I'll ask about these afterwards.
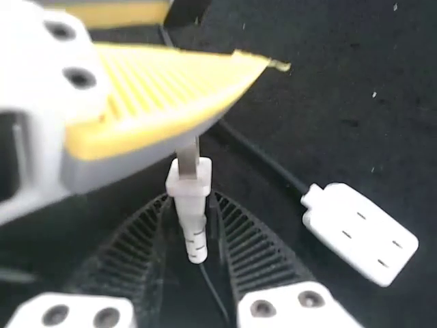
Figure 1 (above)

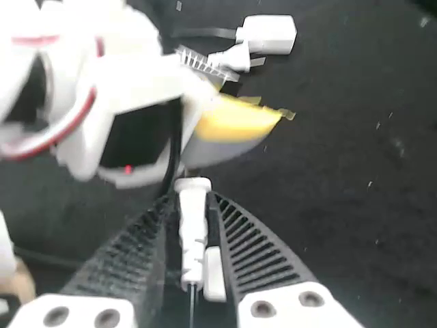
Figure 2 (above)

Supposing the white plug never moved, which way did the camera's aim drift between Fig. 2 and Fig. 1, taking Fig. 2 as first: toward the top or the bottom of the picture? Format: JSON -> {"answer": "the top"}
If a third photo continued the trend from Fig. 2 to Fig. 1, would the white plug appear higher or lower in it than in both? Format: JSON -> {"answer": "lower"}
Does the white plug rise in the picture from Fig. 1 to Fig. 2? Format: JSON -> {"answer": "yes"}
